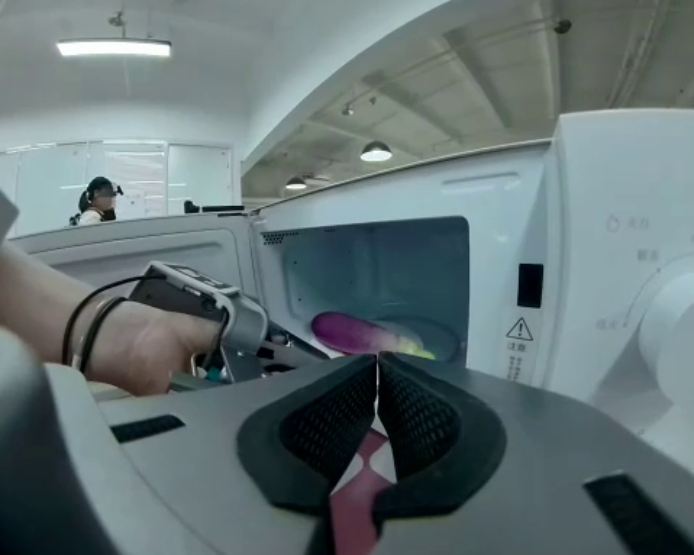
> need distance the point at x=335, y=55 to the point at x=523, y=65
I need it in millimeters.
2902 millimeters
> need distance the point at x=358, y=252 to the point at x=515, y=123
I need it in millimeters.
5149 millimeters
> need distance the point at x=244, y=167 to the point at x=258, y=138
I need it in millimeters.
901 millimeters
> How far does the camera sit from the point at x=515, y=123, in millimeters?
2959 millimeters
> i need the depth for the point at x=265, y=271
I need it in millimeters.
320 millimeters
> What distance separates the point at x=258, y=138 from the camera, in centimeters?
230.8 centimeters
